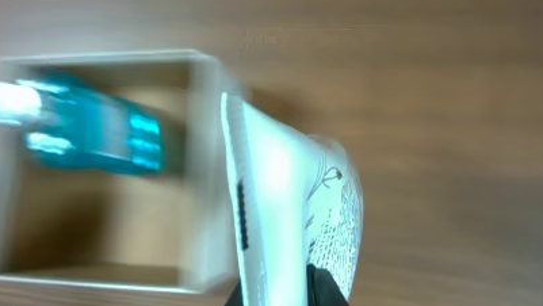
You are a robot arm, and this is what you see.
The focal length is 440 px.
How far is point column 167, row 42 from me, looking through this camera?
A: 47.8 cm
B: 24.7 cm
A
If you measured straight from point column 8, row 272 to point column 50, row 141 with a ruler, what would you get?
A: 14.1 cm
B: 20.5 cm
A
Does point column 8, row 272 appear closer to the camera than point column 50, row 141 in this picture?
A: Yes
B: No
B
